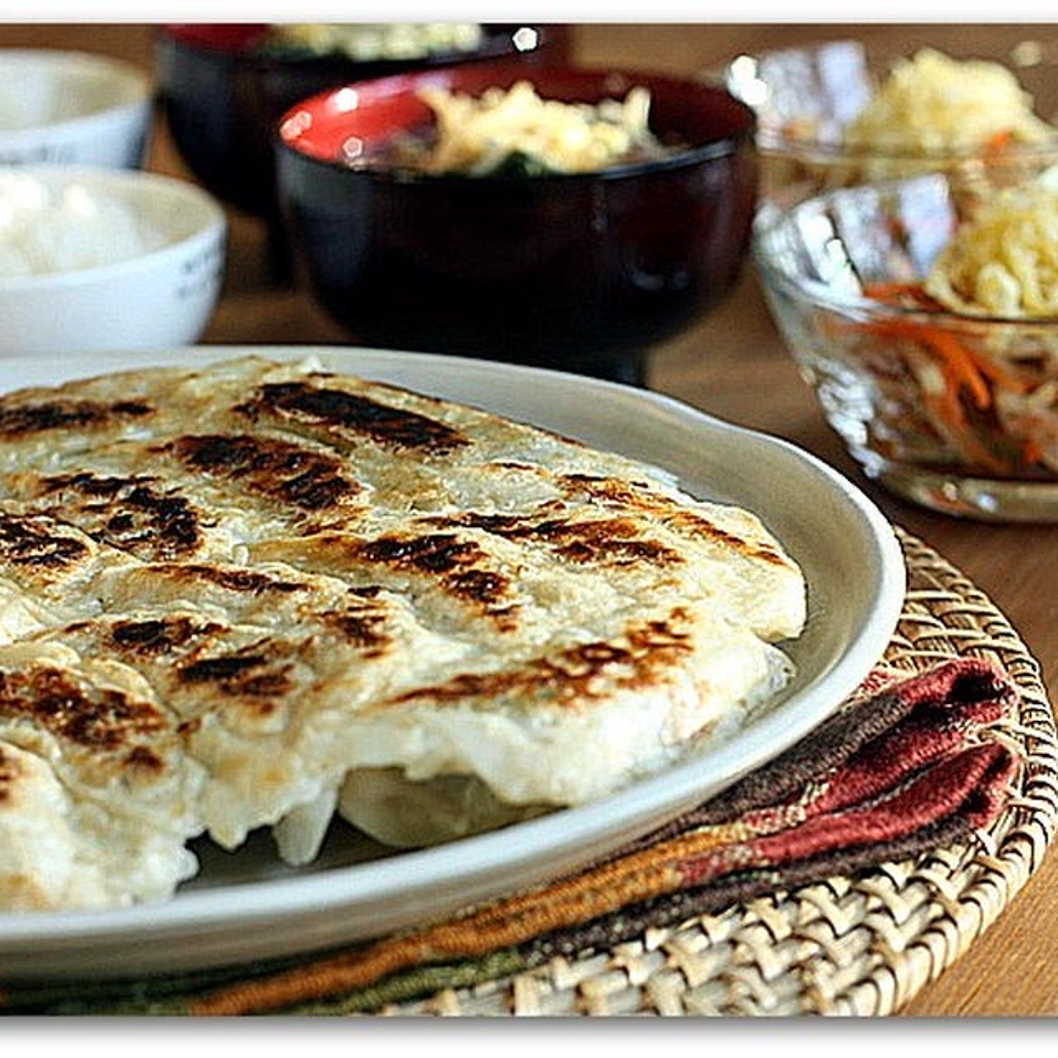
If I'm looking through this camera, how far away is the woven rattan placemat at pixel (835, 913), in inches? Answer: I'd estimate 33.0 inches.
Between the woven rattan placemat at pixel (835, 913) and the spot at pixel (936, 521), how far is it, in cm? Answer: Around 28.7 centimetres.
